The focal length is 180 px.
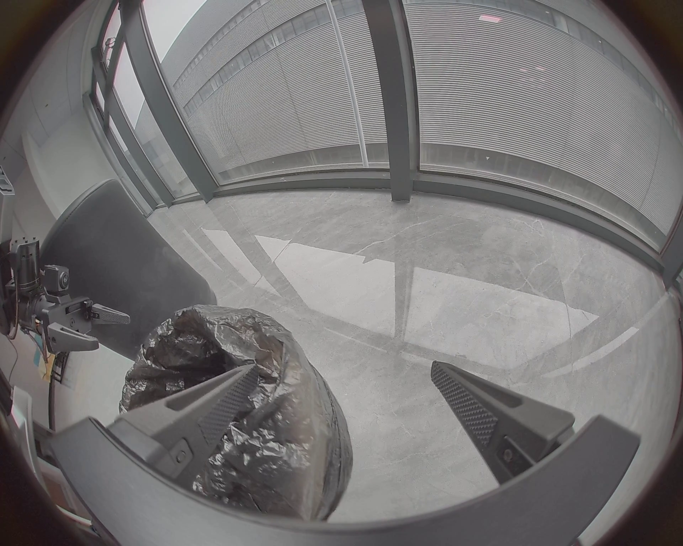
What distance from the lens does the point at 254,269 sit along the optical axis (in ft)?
1.81

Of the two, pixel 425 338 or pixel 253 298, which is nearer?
pixel 425 338

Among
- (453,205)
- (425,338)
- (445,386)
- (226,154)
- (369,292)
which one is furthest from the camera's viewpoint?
(226,154)

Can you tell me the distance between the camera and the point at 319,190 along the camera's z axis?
0.78 meters

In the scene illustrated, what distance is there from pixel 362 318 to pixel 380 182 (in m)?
0.53

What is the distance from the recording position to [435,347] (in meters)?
0.30

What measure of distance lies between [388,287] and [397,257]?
0.298ft

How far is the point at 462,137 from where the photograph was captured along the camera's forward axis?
0.43m

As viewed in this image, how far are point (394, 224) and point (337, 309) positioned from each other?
0.30 meters

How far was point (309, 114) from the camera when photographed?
604 mm

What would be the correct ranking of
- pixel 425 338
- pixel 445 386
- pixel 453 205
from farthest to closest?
pixel 453 205 → pixel 425 338 → pixel 445 386

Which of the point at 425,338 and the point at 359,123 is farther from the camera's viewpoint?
the point at 359,123

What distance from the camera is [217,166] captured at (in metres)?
1.07

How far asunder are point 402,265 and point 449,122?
1.576 feet

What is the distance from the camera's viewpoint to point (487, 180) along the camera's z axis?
18.83 inches

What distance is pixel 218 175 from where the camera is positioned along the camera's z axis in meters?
1.14

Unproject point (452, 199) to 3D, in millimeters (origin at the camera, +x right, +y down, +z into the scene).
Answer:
(368, -243, 534)

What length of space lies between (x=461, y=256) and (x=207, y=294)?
675 mm

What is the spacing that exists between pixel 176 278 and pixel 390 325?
49.8 centimetres

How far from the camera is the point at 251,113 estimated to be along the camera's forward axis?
66.9cm

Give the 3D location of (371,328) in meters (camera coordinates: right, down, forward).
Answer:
(0.059, 0.109, 0.352)

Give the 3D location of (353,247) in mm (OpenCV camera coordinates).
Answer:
(33, -70, 499)
